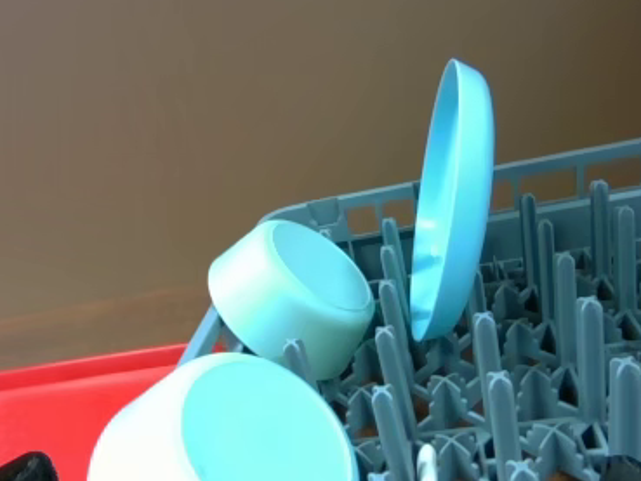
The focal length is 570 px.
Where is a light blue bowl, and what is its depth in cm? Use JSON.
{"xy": [455, 191], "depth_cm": 28.9}
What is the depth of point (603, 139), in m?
0.559
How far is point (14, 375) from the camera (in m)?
0.529
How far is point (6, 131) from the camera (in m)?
0.602
